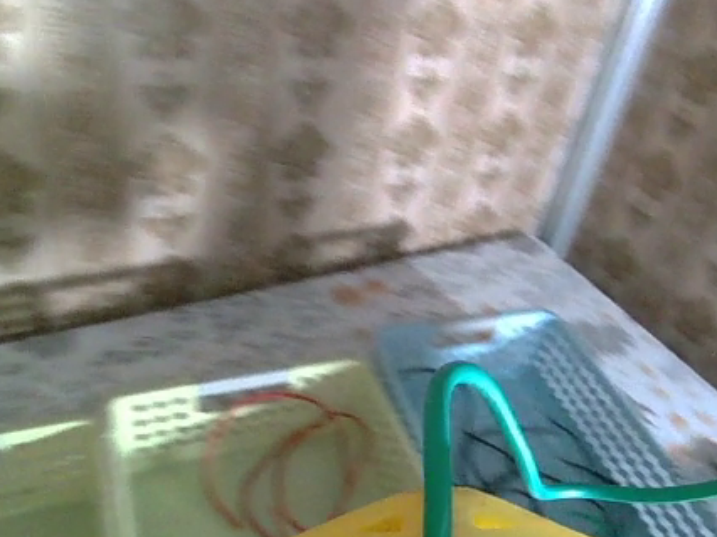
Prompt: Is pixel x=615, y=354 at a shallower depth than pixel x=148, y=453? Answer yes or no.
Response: No.

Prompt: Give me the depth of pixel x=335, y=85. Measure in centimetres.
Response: 67.7 cm.

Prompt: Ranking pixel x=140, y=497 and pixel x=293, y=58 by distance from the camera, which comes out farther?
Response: Pixel x=293, y=58.

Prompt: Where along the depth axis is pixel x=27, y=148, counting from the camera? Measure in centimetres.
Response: 57.1 cm.

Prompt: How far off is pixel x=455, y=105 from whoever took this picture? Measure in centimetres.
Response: 77.1 cm.

